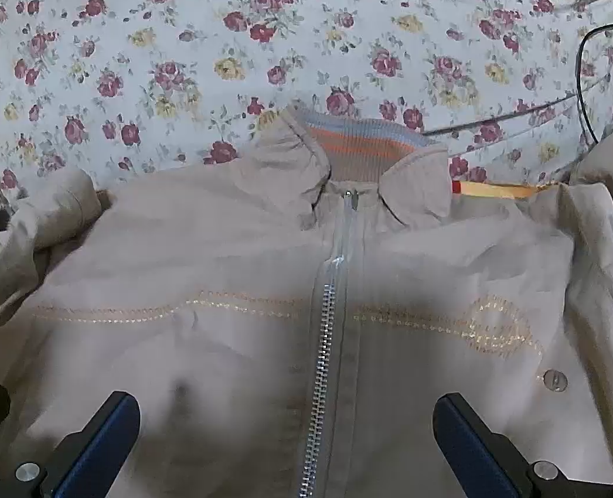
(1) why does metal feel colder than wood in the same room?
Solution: metal conducts heat away from your skin faster than wood does.
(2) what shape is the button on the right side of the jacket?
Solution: it's round.
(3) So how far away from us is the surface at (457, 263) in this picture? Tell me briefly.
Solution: 21 centimeters, roughly.
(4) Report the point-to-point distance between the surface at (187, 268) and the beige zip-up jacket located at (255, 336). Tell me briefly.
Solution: I'd say 7 centimeters.
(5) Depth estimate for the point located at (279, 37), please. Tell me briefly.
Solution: I'd estimate 28 centimeters.
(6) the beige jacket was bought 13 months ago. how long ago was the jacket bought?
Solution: 13 months ago
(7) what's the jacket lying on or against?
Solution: a floral patterned fabric or surface
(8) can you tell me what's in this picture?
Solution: a beige jacket with a metal zip and decorative stitching is laid out against a white flowery background, with two dark gripper fingers at the bottom.
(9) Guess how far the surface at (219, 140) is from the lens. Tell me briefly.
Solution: Roughly 30 centimeters from the viewpoint.
